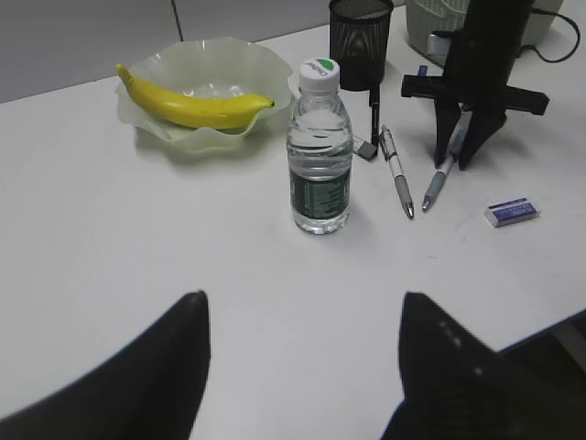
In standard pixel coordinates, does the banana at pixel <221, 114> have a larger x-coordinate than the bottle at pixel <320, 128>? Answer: no
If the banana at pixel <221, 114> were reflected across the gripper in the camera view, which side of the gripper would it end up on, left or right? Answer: right
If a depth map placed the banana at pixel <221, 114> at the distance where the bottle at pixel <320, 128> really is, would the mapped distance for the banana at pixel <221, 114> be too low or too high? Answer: too low
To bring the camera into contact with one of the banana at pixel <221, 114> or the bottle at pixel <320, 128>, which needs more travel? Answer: the banana
